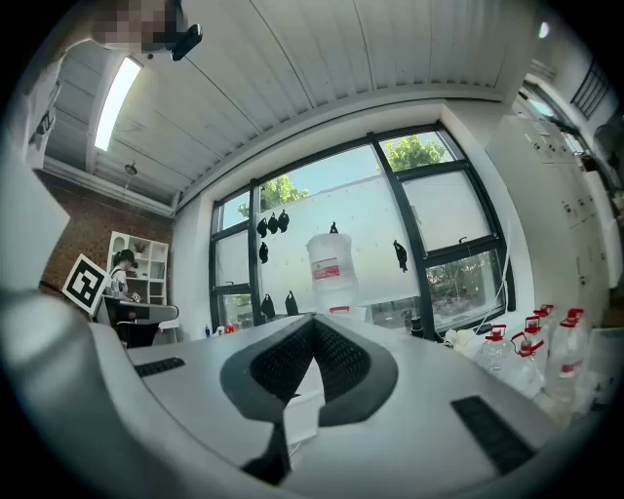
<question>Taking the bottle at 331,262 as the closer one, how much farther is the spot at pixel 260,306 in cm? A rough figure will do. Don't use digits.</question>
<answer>eighty-three centimetres</answer>
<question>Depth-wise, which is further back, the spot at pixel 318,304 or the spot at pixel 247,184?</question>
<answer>the spot at pixel 247,184</answer>
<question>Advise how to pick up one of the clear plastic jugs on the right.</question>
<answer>Grip it gently by its handle or neck so the thin plastic doesn't get crushed.</answer>
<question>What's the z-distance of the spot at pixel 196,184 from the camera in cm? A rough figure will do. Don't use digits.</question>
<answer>two hundred twenty centimetres</answer>
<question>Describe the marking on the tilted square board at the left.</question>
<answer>A black-and-white blocky fiducial-style pattern</answer>
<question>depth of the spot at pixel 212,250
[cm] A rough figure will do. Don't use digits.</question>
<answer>two hundred twenty-two centimetres</answer>
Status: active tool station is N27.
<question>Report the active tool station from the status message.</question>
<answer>N27</answer>
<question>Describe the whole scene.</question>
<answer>A gripper's dark jaws are in the foreground of a bright indoor room with large dark-framed windows. Clear plastic jugs stand near the window and on the right, while a person and a white shelf are visible on the left by a brick wall. Green foliage shows through the windows.</answer>
